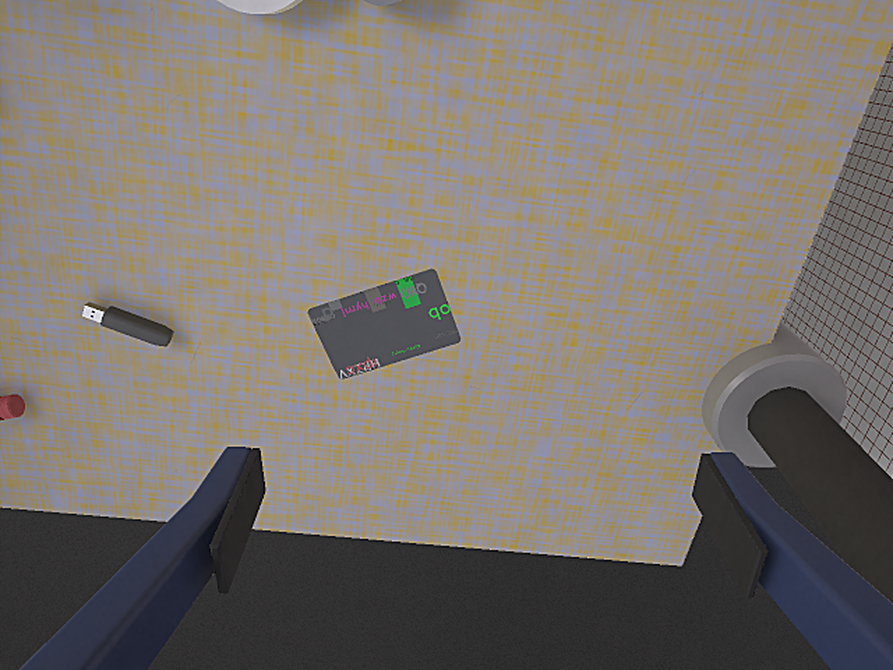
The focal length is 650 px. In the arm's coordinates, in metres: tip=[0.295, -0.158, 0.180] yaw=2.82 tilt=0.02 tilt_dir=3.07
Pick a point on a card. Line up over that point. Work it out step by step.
Card: at (385, 324)
Where the gripper would land: (447, 191)
Error right in the picture ≈ -0.037 m
Error up in the picture ≈ -0.085 m
Picture right, in the arm's axes = (cos(yaw), sin(yaw)) = (cos(2.82), sin(2.82)) = (-0.949, 0.316)
Picture up, in the arm's axes = (-sin(yaw), cos(yaw)) = (-0.316, -0.949)
Move = error right * picture right + error up * picture up = -0.037 * (-0.949, 0.316) + (-0.085) * (-0.316, -0.949) = (0.062, 0.069) m
New position = tip + move = (0.295, -0.158) + (0.062, 0.069) = (0.357, -0.089) m
Distance to move = sqrt(0.062^2 + 0.069^2) = 0.093 m
Already lined up (within 0.02 m)? 0.093 >= 0.02, so no
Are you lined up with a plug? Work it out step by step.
Plug: at (129, 324)
Where the gripper would land: (447, 191)
Error right in the picture ≈ -0.193 m
Error up in the picture ≈ -0.081 m
Picture right, in the arm's axes = (cos(yaw), sin(yaw)) = (cos(2.82), sin(2.82)) = (-0.949, 0.316)
Picture up, in the arm's axes = (-sin(yaw), cos(yaw)) = (-0.316, -0.949)
Move = error right * picture right + error up * picture up = -0.193 * (-0.949, 0.316) + (-0.081) * (-0.316, -0.949) = (0.209, 0.016) m
New position = tip + move = (0.295, -0.158) + (0.209, 0.016) = (0.504, -0.142) m
Distance to move = sqrt(0.209^2 + 0.016^2) = 0.210 m
Lined up (within 0.02 m)? 0.210 >= 0.02, so no
